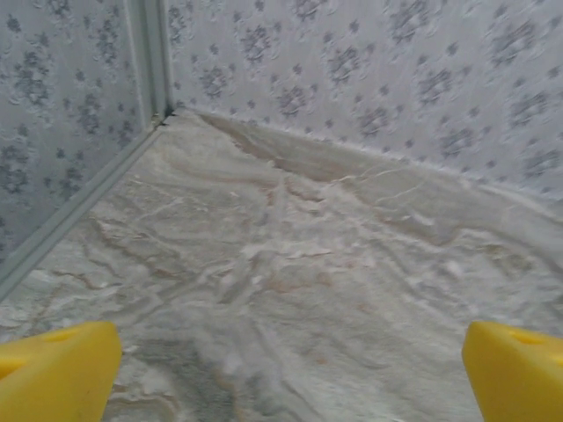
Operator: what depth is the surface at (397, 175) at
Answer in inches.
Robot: Roughly 17.5 in from the viewpoint.
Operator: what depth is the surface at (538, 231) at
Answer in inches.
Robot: Roughly 15.8 in from the viewpoint.
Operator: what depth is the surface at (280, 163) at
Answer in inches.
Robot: Roughly 16.7 in from the viewpoint.
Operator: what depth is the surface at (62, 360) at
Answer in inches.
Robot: Roughly 2.9 in from the viewpoint.
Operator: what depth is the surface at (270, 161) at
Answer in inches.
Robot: Roughly 16.8 in from the viewpoint.
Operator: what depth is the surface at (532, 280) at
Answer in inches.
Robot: Roughly 13.6 in from the viewpoint.
